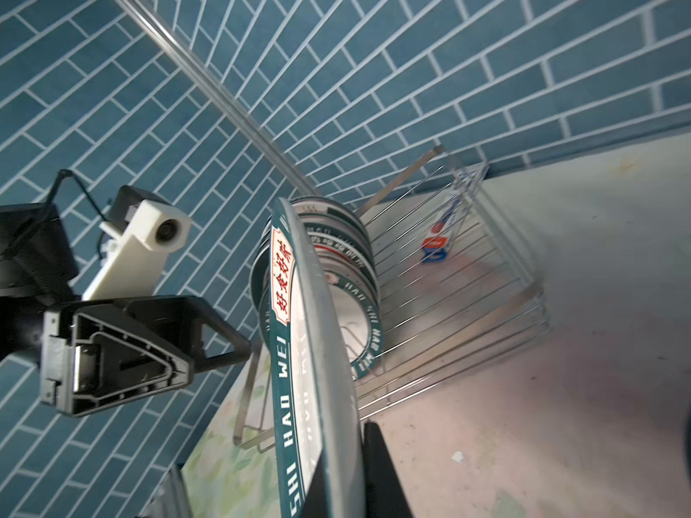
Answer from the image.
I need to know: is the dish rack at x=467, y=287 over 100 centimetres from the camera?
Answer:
no
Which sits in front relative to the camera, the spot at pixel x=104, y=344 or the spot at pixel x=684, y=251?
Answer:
spot at pixel x=104, y=344
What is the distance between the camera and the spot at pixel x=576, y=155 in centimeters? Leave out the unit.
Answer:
42.4
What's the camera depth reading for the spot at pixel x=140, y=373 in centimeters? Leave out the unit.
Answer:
18.6
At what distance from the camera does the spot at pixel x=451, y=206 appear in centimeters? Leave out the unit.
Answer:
51.3
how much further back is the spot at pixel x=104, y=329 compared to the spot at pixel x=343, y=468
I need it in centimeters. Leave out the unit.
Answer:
11.7
